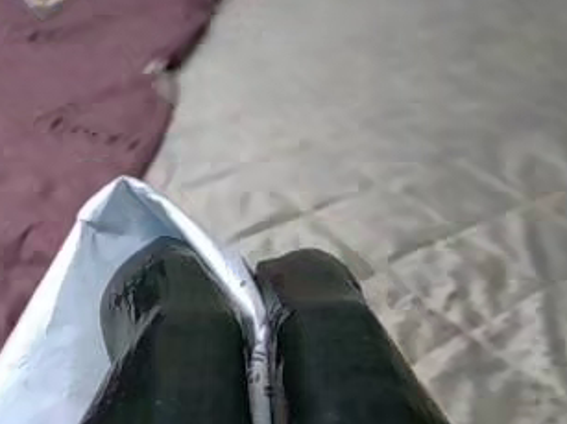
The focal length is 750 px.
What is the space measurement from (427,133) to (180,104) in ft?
0.91

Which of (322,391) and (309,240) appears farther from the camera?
(309,240)

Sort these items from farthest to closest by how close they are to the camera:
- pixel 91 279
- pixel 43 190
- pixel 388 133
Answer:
pixel 388 133
pixel 43 190
pixel 91 279

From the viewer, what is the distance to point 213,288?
79 mm

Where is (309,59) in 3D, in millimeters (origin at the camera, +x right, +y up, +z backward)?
(30, 192, -977)

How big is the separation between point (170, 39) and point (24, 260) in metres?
0.44

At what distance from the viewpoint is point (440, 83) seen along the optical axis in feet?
3.10

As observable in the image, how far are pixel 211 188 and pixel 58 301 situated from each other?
24.82 inches

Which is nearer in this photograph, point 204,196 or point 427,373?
point 427,373

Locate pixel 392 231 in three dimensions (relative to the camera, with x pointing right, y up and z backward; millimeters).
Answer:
(96, -18, -696)

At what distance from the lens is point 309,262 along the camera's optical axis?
0.09 m

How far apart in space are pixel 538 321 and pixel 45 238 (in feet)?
1.33

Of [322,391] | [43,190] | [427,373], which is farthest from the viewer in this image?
[43,190]

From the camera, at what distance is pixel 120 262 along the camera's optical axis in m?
0.10

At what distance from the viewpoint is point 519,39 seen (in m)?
1.06

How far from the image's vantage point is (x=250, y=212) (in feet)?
2.31

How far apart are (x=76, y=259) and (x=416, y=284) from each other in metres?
0.55

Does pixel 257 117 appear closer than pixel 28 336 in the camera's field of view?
No

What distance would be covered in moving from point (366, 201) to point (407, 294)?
0.426ft

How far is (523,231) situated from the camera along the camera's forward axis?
2.332 ft

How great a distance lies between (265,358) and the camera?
74 millimetres

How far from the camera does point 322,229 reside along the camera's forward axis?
69.0cm

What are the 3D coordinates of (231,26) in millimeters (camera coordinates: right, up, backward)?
(-74, 257, -1055)
